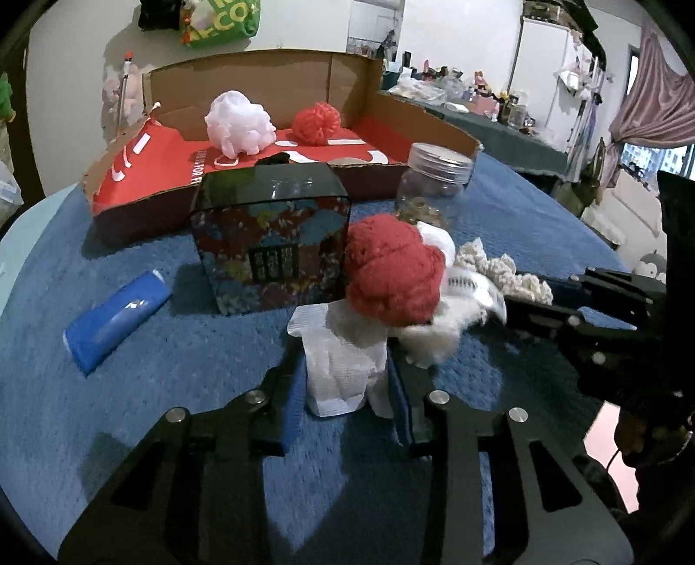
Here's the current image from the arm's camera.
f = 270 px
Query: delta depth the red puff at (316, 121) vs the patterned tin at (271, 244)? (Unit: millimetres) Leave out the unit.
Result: 191
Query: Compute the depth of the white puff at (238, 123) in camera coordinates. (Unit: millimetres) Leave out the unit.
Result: 239
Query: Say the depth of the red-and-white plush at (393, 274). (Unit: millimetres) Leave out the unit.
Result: 107
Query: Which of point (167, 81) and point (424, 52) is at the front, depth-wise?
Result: point (167, 81)
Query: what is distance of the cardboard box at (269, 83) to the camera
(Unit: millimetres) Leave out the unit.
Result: 313
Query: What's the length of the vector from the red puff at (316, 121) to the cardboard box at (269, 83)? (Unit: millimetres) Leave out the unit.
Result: 118
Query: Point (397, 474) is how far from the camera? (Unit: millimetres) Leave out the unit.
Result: 85
